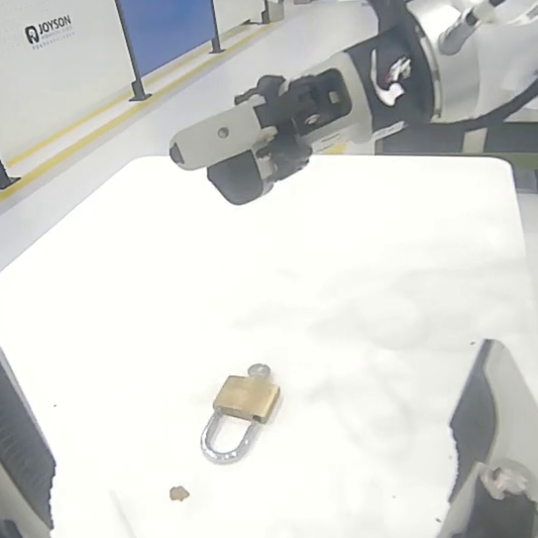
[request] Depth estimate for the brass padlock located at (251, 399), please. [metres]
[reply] Roughly 0.369 metres.
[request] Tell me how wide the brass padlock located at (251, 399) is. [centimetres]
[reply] Roughly 4.1 centimetres.
